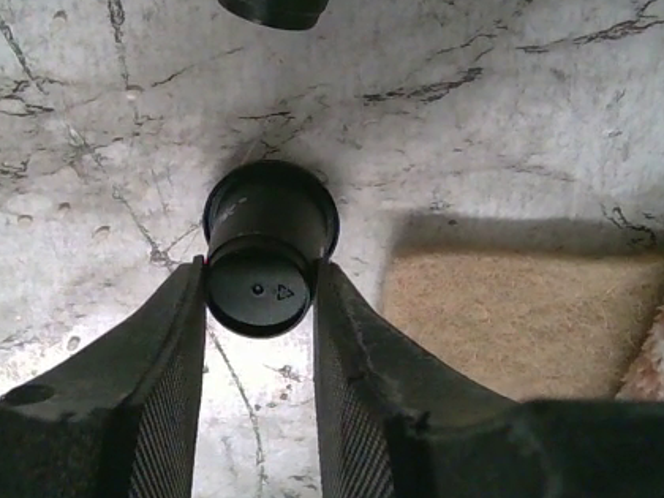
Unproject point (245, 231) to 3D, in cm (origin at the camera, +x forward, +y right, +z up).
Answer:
(13.9, -2.0, 0.4)

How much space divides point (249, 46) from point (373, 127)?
3.9 cm

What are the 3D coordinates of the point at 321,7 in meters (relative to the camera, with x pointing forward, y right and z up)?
(0.134, -0.002, 0.053)

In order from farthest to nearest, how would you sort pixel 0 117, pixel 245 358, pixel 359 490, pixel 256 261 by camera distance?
1. pixel 245 358
2. pixel 0 117
3. pixel 256 261
4. pixel 359 490

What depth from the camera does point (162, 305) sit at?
11.0 cm

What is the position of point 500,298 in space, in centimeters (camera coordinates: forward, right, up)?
(18.1, 4.7, -1.3)

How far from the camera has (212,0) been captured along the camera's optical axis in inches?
5.82

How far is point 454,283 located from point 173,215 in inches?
3.21

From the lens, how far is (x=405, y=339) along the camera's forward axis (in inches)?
3.93

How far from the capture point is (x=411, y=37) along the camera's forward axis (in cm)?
15.5

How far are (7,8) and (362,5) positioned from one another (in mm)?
90

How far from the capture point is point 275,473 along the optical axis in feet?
0.73

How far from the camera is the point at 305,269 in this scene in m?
0.14

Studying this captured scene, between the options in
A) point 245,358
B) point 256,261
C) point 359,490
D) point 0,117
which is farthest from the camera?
point 245,358

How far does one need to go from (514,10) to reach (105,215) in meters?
0.12

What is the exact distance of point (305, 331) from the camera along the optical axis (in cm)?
19.4

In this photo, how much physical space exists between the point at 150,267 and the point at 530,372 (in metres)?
0.12

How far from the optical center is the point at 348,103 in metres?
0.16

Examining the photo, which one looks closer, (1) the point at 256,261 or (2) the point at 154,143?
(1) the point at 256,261

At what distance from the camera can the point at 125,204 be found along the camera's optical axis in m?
0.17

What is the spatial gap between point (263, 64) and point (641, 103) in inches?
3.90

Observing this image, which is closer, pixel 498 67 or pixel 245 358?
pixel 498 67

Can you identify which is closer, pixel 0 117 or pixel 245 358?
pixel 0 117
